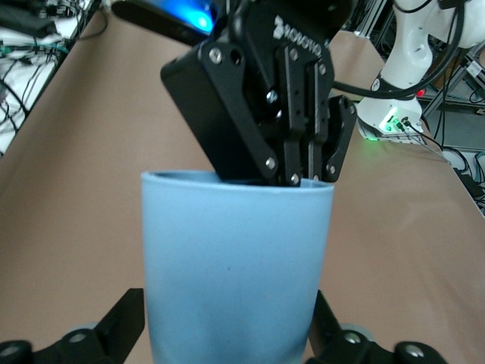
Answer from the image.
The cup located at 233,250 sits 7.4 cm from the gripper's fingertips.
